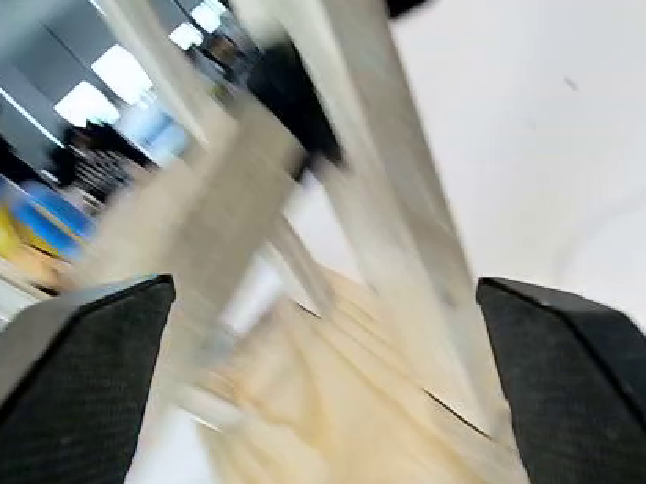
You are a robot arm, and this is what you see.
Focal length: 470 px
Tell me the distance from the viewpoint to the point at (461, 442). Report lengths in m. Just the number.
0.188

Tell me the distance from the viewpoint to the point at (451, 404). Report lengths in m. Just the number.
0.195

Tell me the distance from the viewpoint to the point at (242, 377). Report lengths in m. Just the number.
0.320

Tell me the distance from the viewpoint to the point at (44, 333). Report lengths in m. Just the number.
0.063

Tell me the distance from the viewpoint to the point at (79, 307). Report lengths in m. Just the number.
0.069

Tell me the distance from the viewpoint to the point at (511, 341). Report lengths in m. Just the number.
0.086

